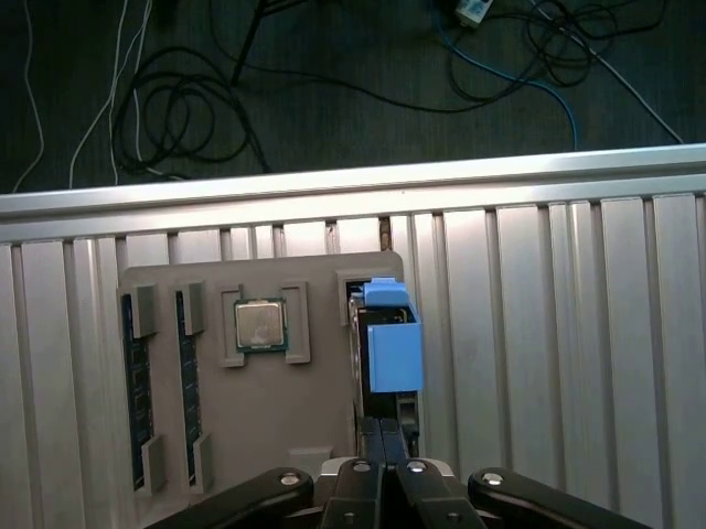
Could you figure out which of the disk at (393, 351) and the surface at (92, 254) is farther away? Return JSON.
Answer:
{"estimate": "surface at (92, 254)"}
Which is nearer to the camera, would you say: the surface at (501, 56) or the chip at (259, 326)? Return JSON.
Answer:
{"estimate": "chip at (259, 326)"}
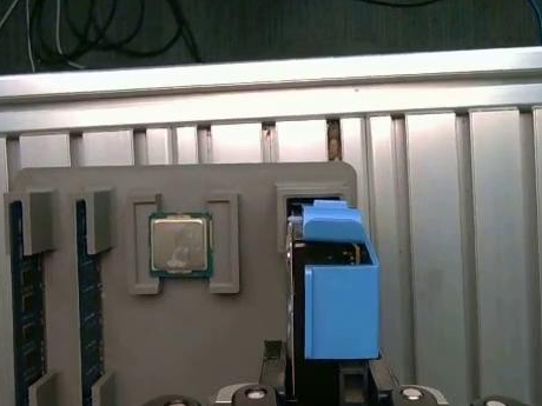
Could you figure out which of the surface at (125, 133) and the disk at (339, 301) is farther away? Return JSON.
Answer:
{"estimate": "surface at (125, 133)"}
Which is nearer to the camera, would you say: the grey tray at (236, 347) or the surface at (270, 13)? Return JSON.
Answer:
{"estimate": "grey tray at (236, 347)"}
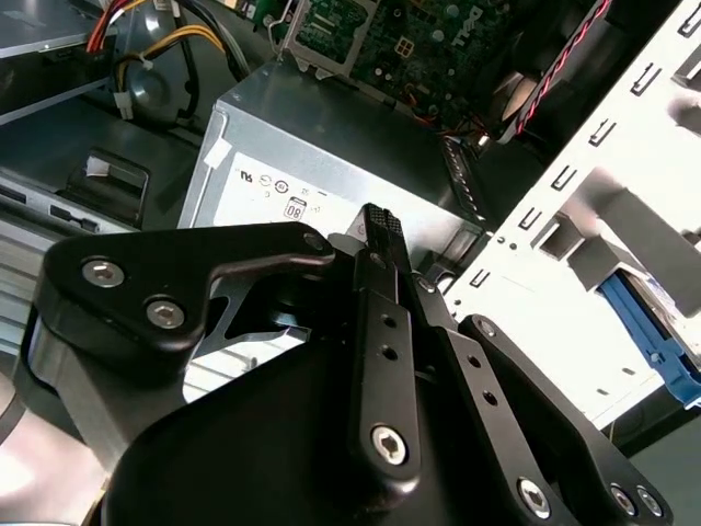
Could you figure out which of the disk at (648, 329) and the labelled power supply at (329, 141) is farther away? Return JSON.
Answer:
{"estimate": "disk"}
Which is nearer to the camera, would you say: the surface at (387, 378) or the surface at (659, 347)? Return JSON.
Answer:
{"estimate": "surface at (387, 378)"}
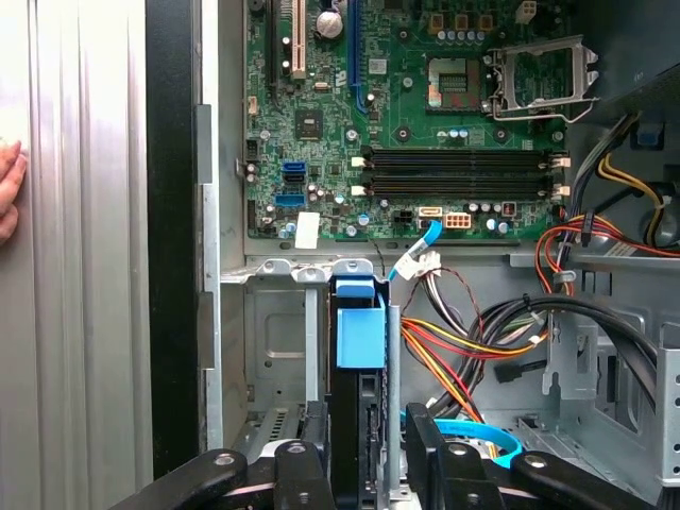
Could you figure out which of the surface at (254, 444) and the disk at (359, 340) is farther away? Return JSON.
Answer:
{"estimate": "surface at (254, 444)"}
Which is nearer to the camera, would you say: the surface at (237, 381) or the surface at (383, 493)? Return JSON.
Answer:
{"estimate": "surface at (383, 493)"}
